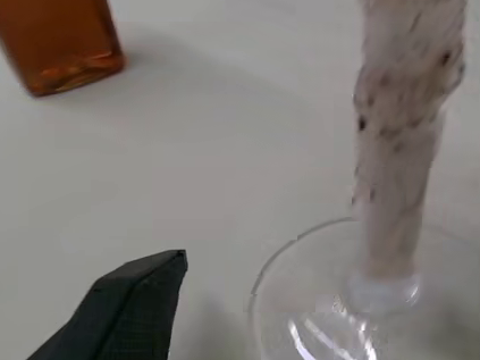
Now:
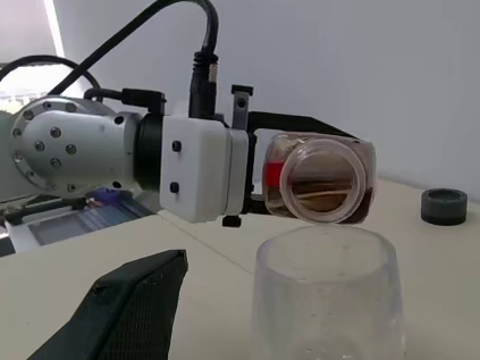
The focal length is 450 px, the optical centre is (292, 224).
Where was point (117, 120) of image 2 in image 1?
out of view
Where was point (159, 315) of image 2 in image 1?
on the gripper
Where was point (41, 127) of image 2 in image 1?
out of view
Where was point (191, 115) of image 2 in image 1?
out of view
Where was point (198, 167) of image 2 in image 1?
out of view
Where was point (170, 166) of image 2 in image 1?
out of view
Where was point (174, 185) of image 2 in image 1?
out of view
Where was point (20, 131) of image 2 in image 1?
out of view
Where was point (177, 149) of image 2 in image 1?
out of view
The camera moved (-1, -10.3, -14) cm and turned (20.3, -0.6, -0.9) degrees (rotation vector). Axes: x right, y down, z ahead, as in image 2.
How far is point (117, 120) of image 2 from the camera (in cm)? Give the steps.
Match in image 1: out of view, so can't triangulate
Estimated depth: about 24.7 cm
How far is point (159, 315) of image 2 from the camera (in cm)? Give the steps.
Match in image 1: it moves with the camera, so can't triangulate
Estimated depth: about 8.4 cm
